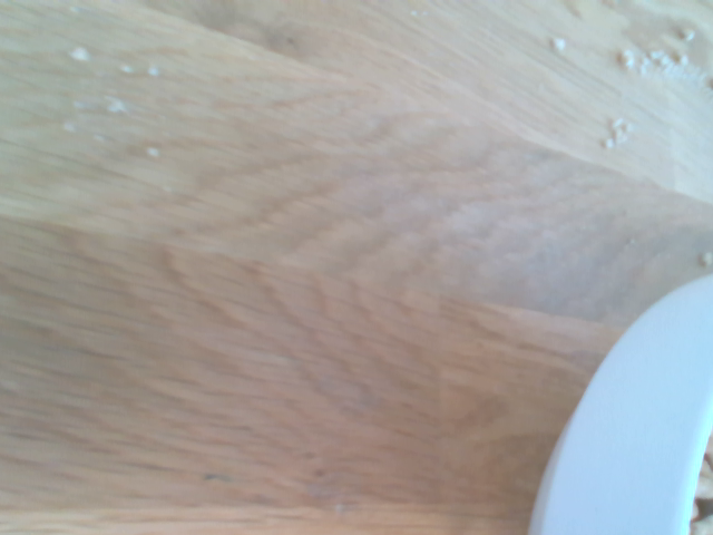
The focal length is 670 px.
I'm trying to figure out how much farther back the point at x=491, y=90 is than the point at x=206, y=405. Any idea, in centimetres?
Approximately 6 cm.

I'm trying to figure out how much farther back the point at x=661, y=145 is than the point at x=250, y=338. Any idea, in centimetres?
Approximately 9 cm.

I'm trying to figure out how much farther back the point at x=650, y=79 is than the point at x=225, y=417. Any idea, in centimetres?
Approximately 10 cm.

